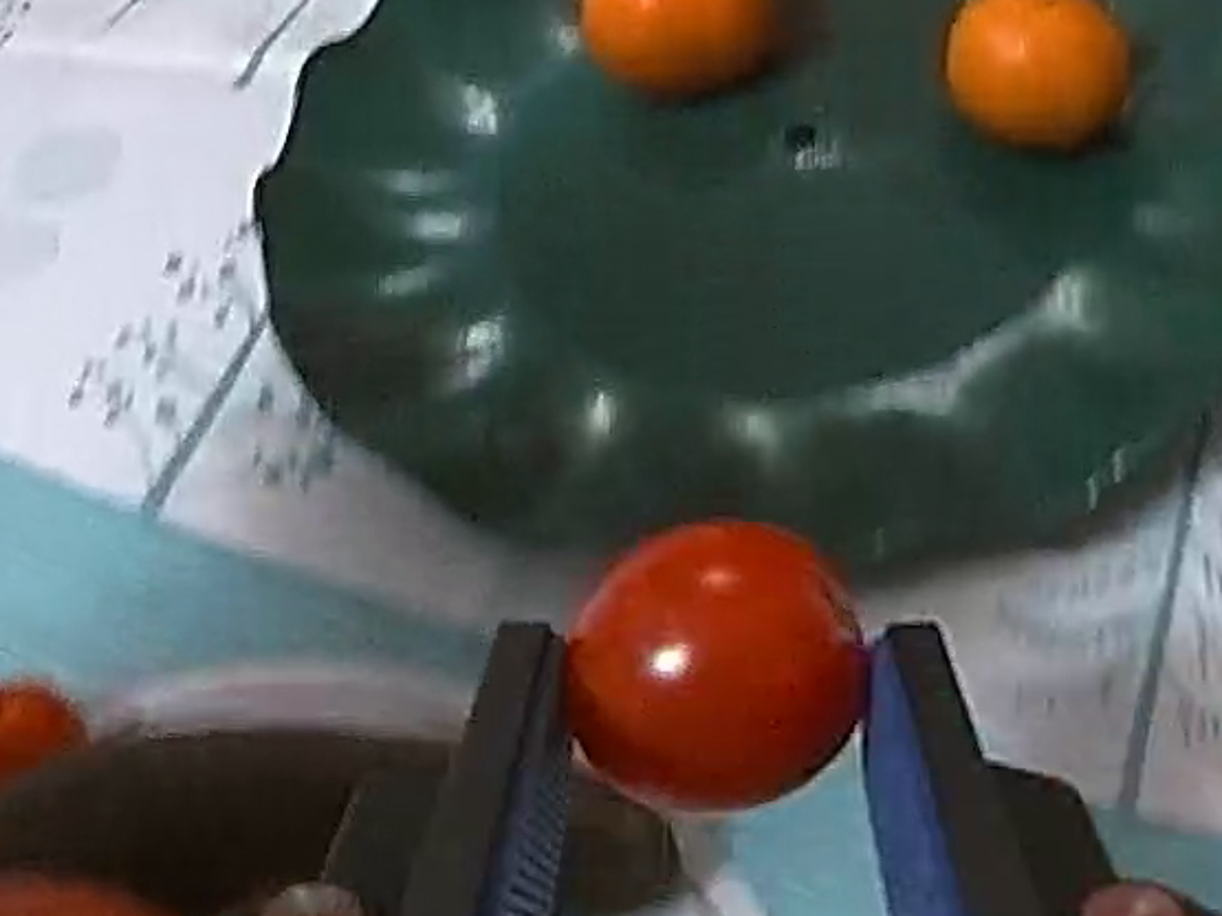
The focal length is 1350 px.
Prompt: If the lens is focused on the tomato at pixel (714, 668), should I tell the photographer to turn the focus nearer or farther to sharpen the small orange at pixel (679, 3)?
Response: farther

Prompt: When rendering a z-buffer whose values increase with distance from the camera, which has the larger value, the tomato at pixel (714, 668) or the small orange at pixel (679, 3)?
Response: the small orange

